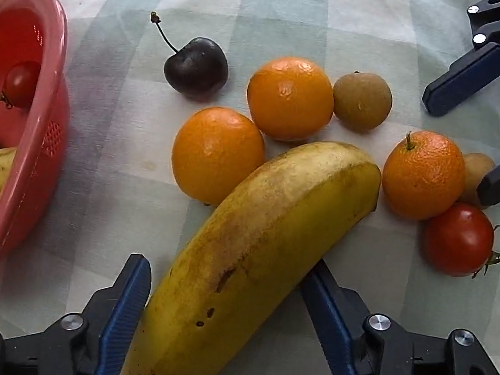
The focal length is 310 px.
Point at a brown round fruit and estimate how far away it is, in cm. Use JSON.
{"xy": [363, 101], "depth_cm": 11.7}
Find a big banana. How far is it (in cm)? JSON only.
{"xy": [244, 277], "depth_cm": 8.8}
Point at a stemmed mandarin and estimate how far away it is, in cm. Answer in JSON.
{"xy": [423, 175], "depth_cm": 9.7}
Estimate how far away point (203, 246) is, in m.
0.096
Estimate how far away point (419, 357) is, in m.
0.060
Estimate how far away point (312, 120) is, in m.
0.120
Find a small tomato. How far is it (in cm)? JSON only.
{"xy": [21, 83], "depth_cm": 15.4}
